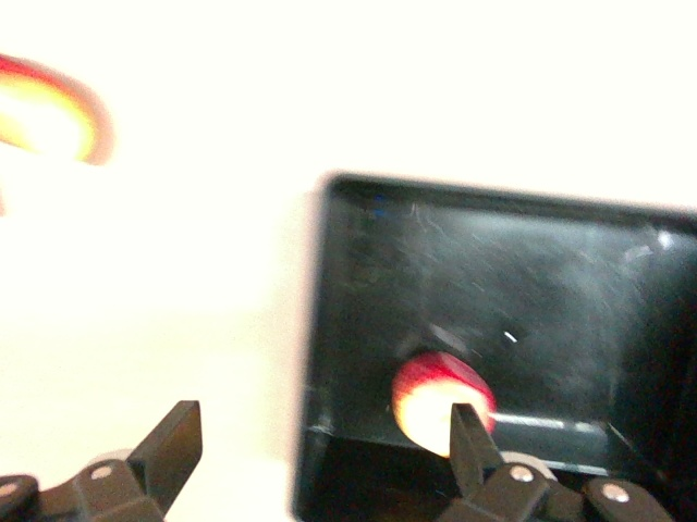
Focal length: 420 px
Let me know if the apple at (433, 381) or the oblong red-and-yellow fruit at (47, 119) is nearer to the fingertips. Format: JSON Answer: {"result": "apple"}
